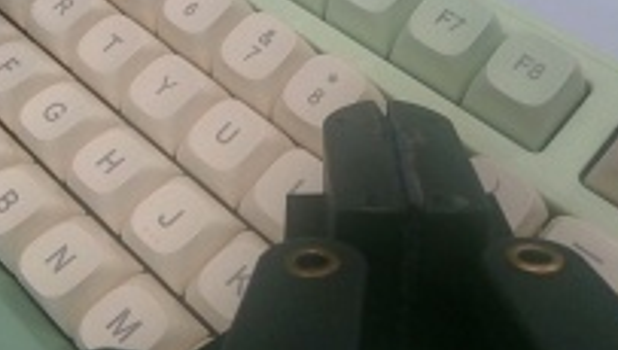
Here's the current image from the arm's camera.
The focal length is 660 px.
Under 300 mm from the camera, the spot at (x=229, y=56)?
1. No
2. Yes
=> 2
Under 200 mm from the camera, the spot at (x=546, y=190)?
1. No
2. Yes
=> 2
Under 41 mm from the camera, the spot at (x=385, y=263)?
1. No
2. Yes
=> 1
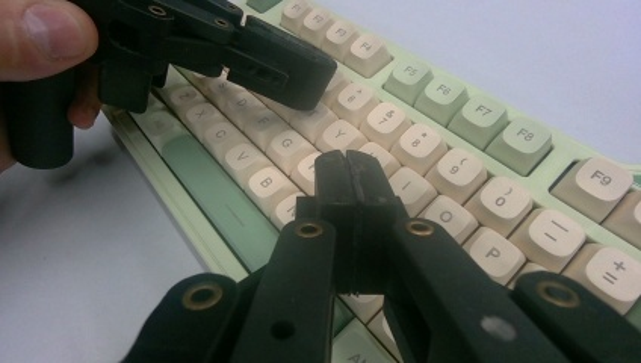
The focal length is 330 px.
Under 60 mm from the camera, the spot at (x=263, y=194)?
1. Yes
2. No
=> 2
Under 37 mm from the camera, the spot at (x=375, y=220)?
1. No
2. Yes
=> 1
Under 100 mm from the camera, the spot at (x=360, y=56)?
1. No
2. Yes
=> 1
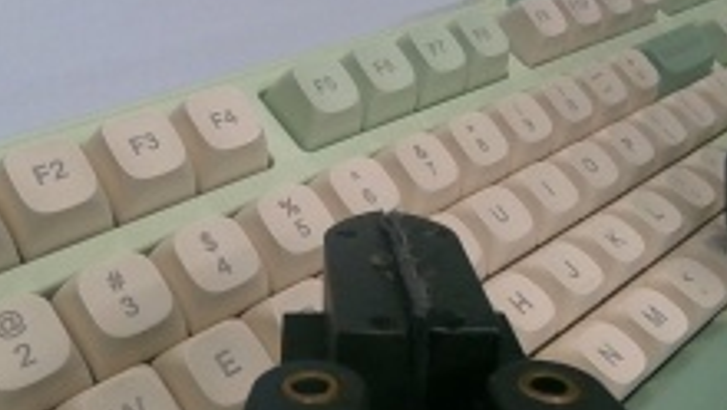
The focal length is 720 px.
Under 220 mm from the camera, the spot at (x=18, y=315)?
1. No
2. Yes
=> 2
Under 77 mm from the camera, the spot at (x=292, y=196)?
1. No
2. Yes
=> 1
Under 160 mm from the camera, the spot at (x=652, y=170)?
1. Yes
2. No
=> 2
